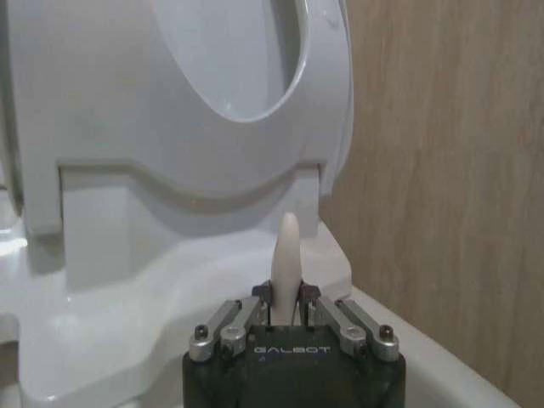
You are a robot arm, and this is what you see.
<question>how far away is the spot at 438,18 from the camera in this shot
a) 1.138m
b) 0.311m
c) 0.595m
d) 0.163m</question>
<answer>c</answer>
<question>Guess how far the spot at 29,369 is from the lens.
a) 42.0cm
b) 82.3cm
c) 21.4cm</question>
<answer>c</answer>
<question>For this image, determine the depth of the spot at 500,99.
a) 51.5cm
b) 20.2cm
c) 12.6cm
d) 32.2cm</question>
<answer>a</answer>
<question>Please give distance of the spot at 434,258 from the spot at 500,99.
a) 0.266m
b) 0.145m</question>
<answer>a</answer>
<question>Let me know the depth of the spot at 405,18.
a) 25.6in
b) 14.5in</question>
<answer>a</answer>
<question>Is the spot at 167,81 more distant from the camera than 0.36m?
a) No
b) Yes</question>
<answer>a</answer>
